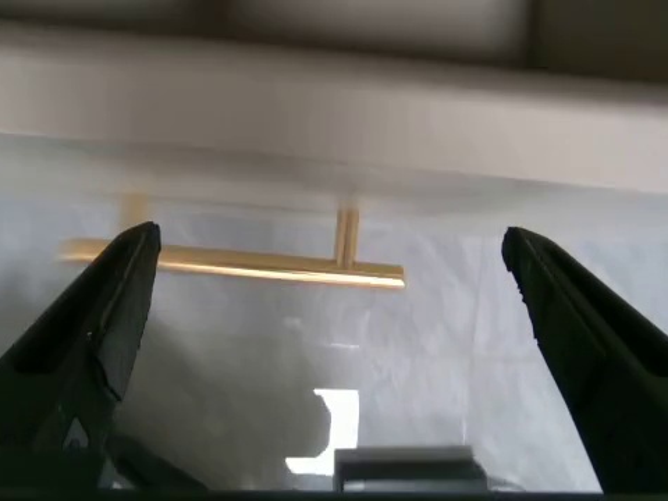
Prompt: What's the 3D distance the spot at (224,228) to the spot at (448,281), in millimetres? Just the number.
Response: 325

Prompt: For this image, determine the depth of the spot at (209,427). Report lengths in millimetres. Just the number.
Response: 650

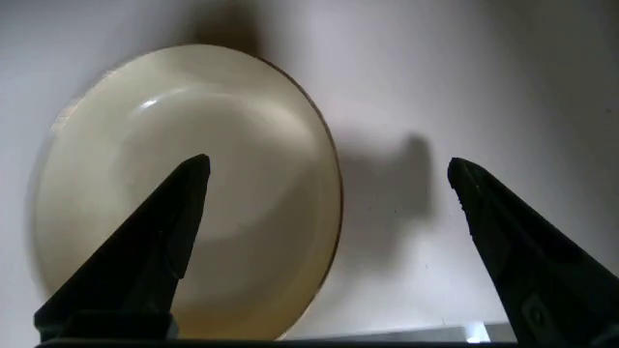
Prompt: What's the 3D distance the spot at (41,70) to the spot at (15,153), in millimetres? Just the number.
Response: 53

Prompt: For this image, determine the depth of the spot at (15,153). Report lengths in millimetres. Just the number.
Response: 189

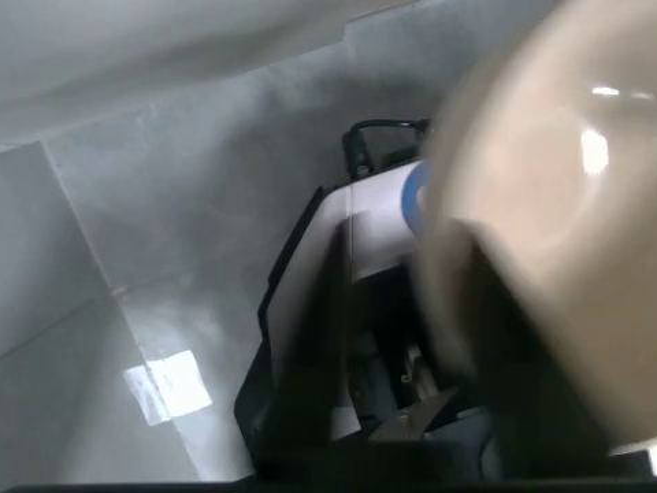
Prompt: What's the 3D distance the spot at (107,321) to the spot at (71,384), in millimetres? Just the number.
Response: 120

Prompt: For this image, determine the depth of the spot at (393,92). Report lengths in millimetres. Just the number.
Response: 644

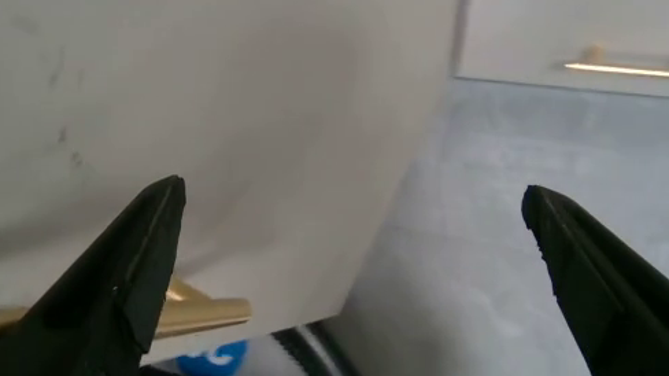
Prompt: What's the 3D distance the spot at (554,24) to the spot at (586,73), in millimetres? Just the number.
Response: 133

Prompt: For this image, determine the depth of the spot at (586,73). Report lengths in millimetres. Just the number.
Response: 640

